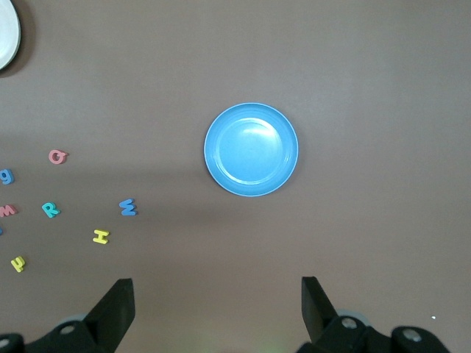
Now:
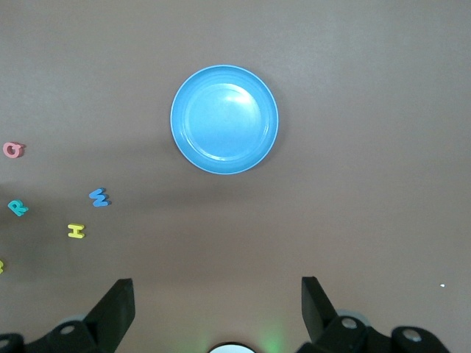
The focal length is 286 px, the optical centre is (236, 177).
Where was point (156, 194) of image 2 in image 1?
[180, 209]
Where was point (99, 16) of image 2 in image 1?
[154, 53]
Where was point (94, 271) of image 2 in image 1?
[111, 276]
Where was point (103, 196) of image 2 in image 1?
[132, 206]
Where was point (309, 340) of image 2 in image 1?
on the gripper
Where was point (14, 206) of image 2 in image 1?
[47, 208]
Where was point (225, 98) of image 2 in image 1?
[253, 131]
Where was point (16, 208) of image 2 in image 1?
[49, 210]
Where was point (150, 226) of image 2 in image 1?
[171, 238]
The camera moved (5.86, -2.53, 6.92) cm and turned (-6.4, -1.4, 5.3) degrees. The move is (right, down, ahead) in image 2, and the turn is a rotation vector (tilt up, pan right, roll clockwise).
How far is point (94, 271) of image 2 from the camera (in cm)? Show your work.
Match in image 1: (111, 276)
Lens distortion: small
Without the rotation = (111, 276) rotated by (6.4, 1.4, -5.3) degrees = (131, 251)
Shift in x = 131 − 94 = 37 px
Pixels from centre = 131 − 236 = -105 px
Depth = (focal length × move right − pixels from centre × move ahead) / shift = (286 × 5.86 − (-105) × 6.92) / 37 = (1675.96 − (-726.6)) / 37 = 2402.56 / 37 = 64.9 cm
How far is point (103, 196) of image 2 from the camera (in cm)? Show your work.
Match in image 1: (132, 206)
Lens distortion: small
Without the rotation = (132, 206) rotated by (6.4, 1.4, -5.3) degrees = (142, 183)
Shift in x = 142 − 103 = 39 px
Pixels from centre = 142 − 236 = -94 px
Depth = (focal length × move right − pixels from centre × move ahead) / shift = (286 × 5.86 − (-94) × 6.92) / 39 = (1675.96 − (-650.48)) / 39 = 2326.44 / 39 = 59.7 cm
